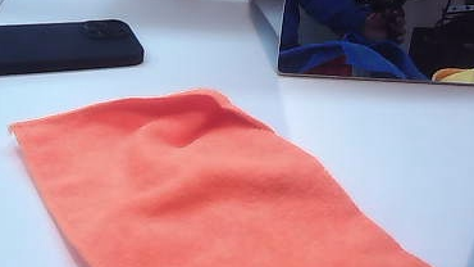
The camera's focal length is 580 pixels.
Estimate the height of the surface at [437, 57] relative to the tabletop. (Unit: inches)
Its height is 0.9 inches.
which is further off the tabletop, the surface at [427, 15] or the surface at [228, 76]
The surface at [427, 15] is higher.
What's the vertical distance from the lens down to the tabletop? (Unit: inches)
It's 8.7 inches up.
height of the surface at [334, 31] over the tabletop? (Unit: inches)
Its height is 1.5 inches.
